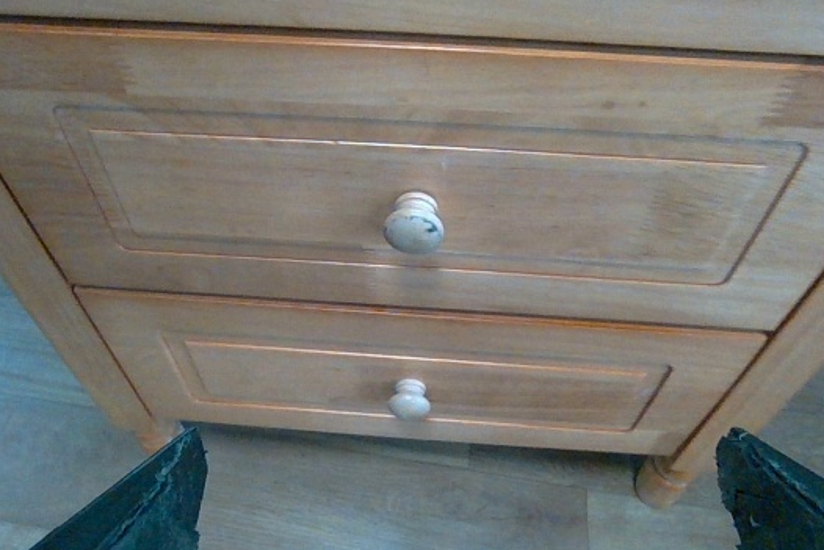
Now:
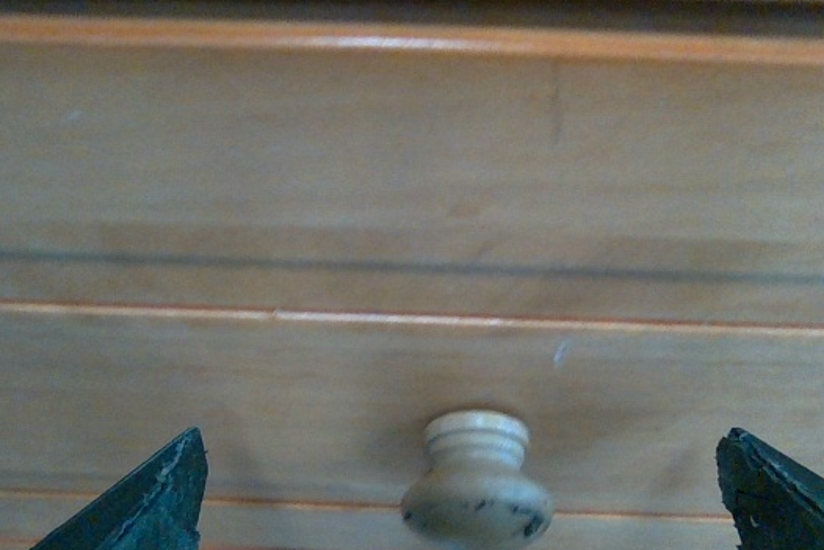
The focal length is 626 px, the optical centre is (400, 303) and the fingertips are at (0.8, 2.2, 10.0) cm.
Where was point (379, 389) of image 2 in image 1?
[376, 181]
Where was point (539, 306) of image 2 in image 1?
[434, 139]
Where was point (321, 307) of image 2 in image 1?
[354, 139]
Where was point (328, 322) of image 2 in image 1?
[356, 145]
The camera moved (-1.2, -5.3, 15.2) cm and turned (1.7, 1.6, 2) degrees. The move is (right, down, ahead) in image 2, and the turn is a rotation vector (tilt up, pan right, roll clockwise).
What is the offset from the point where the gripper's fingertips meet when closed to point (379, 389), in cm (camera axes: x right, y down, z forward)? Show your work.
Same point in image 1: (376, 181)
Lens distortion: small
Without the rotation = (376, 181) rotated by (-1.7, -1.6, -2) degrees = (355, 201)
Shift in y = 201 - 389 = -188 px
Pixels from centre = 201 - 303 = -102 px
Depth = (focal length * move down - pixels from centre * move ahead) / shift = (626 * (-5.3) - (-102) * 15.2) / (-188) = (-3317.8 - (-1550.4)) / (-188) = -1767.4 / (-188) = 9.4 cm
Right of the camera = (x - centre x) * depth / focal length = (379 - 400) * 9.4 / 626 = -0.3 cm
Down from the camera = (y - centre y) * depth / focal length = (389 - 303) * 9.4 / 626 = 1.3 cm
Offset = (right, down, depth) - fingertips = (-0.3, 1.3, 9.4) - (0.8, 2.2, 10.0) = (-1.1, -0.9, -0.6) cm
Between the fingers? maybe
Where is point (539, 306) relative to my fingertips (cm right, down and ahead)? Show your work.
Same point in image 1: (434, 139)
Lens distortion: small
Without the rotation = (434, 139) rotated by (-1.7, -1.6, -2) degrees = (411, 158)
Shift in y = 158 - 306 = -148 px
Pixels from centre = 158 - 303 = -145 px
Depth = (focal length * move down - pixels from centre * move ahead) / shift = (626 * (-5.3) - (-145) * 15.2) / (-148) = (-3317.8 - (-2204)) / (-148) = -1113.8 / (-148) = 7.5 cm
Right of the camera = (x - centre x) * depth / focal length = (539 - 400) * 7.5 / 626 = 1.7 cm
Down from the camera = (y - centre y) * depth / focal length = (306 - 303) * 7.5 / 626 = 0.0 cm
Offset = (right, down, depth) - fingertips = (1.7, 0.0, 7.5) - (0.8, 2.2, 10.0) = (0.9, -2.2, -2.5) cm
Between the fingers? no
